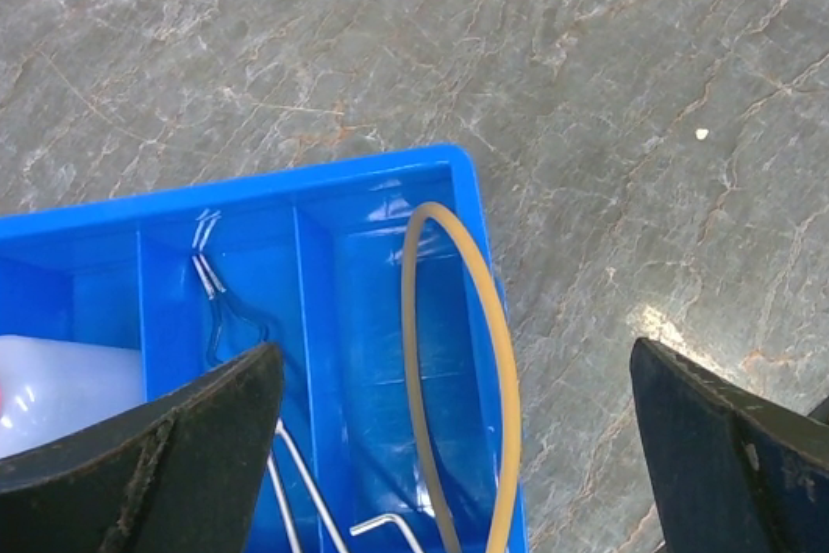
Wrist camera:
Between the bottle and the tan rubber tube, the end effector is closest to the tan rubber tube.
